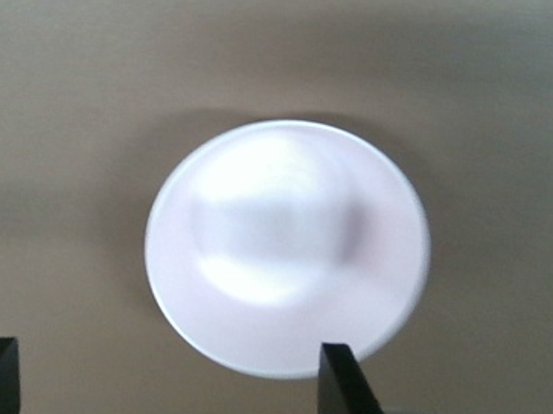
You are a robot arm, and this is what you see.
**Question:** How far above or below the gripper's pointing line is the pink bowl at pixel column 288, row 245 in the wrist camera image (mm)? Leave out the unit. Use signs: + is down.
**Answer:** -9

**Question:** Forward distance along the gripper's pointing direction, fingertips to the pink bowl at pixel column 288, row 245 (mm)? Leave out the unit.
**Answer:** 127

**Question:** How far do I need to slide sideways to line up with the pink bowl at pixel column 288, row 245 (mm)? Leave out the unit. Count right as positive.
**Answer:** 51

